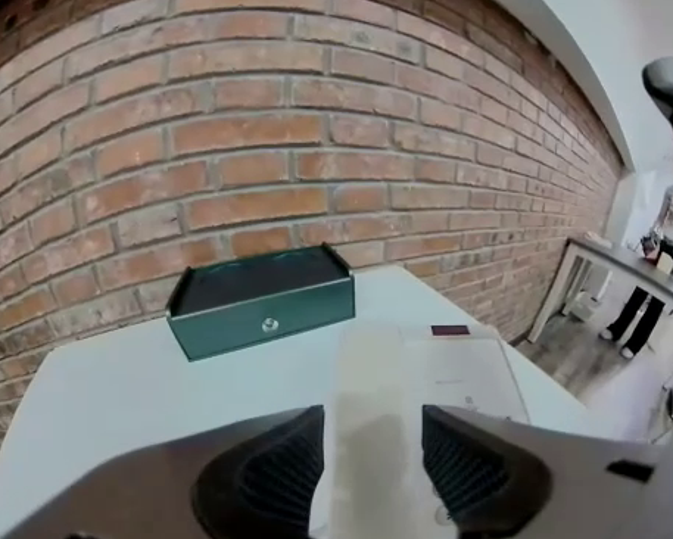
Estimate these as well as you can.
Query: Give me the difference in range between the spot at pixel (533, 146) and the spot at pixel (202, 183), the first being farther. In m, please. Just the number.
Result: 0.186
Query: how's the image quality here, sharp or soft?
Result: Soft and a bit blurry, with wide-angle distortion.
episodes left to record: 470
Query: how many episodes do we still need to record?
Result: There are 470 episodes left to record.
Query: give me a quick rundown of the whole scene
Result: A gripper with dark ribbed fingers is over a white tabletop, holding or hovering near a pale, blurry object. A green box with a round knob and a dark recessed top sits by a brick wall. Off to the right there's another table and a person in dark trousers, only partly in view.
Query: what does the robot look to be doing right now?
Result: It seems to be handling a pale object over the white table, though the exact task isn't clear.
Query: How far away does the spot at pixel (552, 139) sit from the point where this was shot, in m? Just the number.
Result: 0.530
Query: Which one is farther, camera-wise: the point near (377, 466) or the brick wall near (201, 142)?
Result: brick wall
